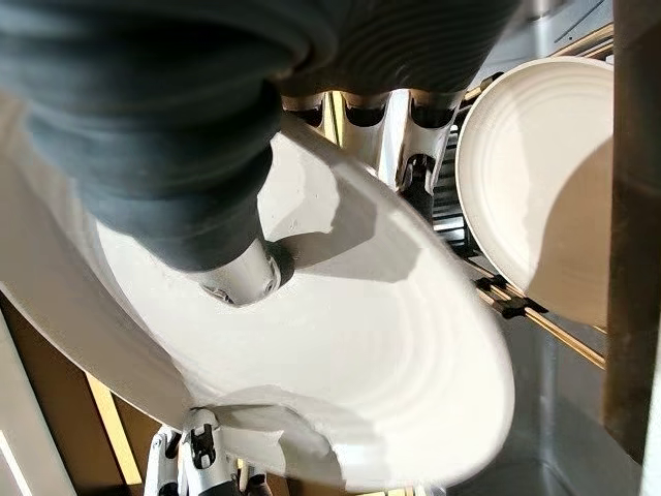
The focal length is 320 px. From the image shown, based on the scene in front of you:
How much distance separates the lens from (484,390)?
0.312ft

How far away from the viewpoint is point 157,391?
0.165 metres

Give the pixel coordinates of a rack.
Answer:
[505, 293]

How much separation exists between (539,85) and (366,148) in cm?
19.3

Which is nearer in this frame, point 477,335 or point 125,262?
point 477,335

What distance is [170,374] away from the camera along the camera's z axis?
171mm

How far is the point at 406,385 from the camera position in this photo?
13.0 cm

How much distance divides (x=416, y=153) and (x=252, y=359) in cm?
11.9

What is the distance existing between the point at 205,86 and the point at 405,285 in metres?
0.080

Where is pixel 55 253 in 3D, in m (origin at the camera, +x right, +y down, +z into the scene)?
(-0.109, -0.004, 0.133)

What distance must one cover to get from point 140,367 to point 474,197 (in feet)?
1.063

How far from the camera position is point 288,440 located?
0.159 meters

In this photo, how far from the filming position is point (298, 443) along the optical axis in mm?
158

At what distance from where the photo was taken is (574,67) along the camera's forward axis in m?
0.211

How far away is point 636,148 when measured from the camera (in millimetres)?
108

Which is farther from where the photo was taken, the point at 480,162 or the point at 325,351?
the point at 480,162

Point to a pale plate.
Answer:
(394, 351)

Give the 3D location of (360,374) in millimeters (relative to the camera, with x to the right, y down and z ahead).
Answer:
(19, 50, 146)
